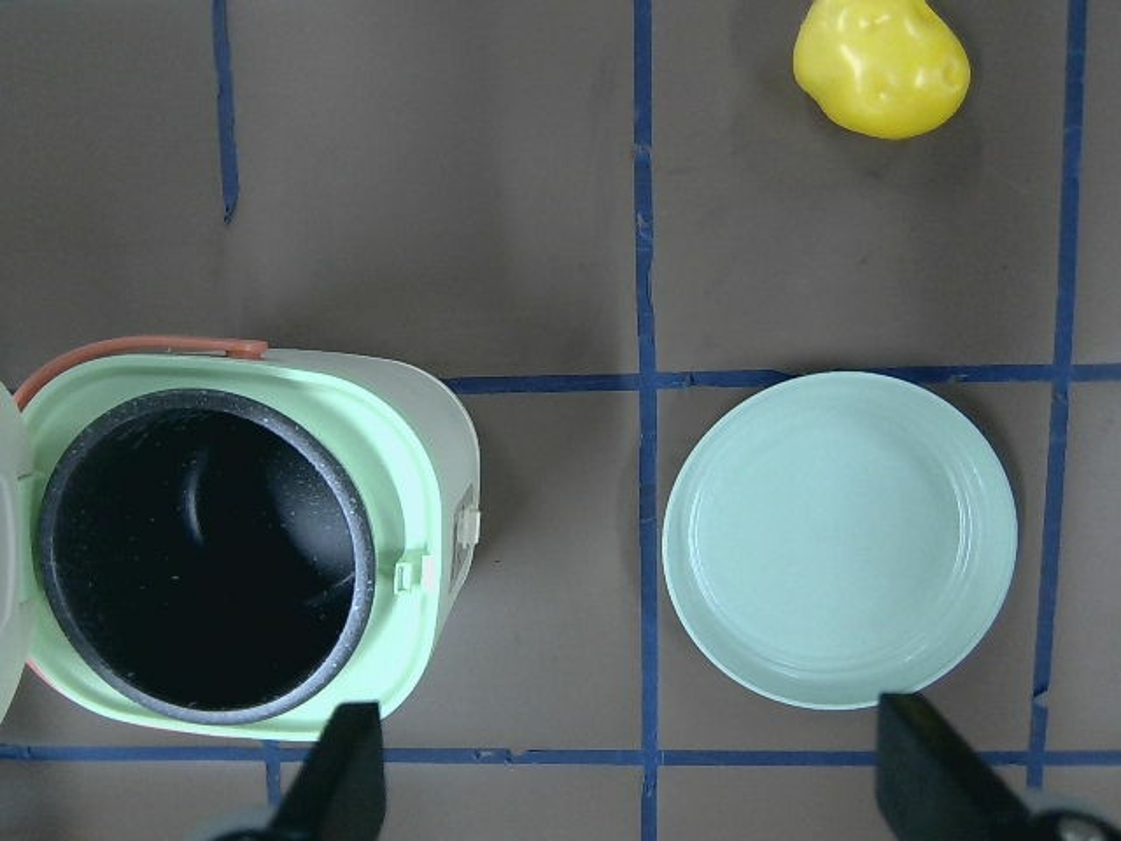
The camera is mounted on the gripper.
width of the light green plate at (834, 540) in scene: 20 cm
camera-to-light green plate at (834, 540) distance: 48 cm
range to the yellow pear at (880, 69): 41 cm
